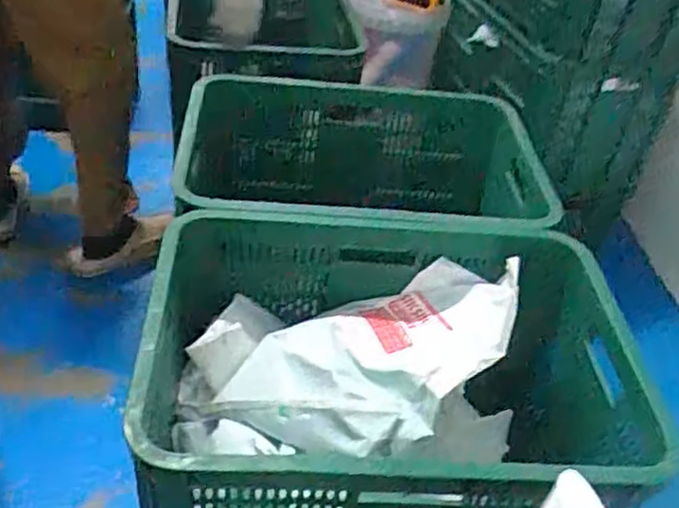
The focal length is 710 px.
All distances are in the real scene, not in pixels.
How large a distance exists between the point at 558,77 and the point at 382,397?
2.923 feet

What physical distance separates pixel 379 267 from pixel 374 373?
0.155 m

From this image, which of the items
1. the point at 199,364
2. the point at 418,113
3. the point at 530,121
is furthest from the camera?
the point at 530,121

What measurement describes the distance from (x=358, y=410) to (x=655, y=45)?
1.069 meters

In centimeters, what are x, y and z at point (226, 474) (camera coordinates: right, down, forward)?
(-9.6, 18.7, 59.8)

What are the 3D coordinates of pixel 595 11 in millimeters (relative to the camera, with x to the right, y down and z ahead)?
(481, -456, 1328)

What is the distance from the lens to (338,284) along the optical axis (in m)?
0.928

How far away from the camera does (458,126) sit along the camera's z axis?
1.237 metres

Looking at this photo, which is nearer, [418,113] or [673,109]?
[418,113]

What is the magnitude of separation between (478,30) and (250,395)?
1.109 metres

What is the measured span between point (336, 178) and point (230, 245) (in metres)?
0.484

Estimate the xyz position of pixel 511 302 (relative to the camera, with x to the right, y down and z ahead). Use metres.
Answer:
(0.201, 0.057, 0.829)

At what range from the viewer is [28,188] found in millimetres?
1837

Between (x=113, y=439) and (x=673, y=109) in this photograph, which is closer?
(x=113, y=439)

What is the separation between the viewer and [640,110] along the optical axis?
150.4 centimetres

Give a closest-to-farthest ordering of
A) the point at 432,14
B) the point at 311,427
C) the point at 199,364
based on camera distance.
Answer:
1. the point at 311,427
2. the point at 199,364
3. the point at 432,14

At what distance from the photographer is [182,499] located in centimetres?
62.2

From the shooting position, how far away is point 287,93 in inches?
48.91

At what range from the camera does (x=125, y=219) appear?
68.91 inches

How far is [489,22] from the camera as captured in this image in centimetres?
156.4

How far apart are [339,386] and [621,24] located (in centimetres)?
99.5

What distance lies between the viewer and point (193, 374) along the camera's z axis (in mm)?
865

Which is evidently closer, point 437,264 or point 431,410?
point 431,410
